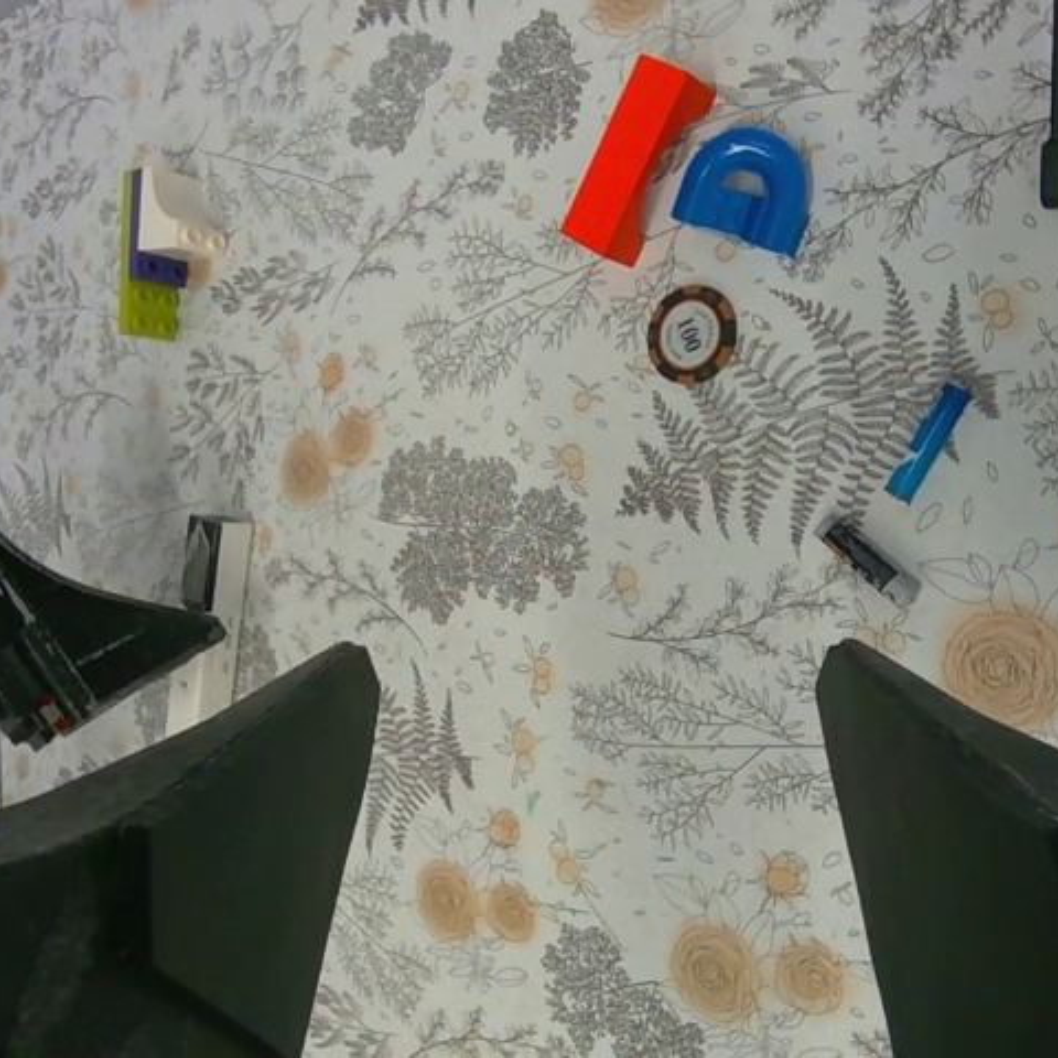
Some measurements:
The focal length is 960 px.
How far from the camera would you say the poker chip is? Along the camera's viewing axis, the poker chip is 38.2 cm out.
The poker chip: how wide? The true width of the poker chip is 3.6 cm.
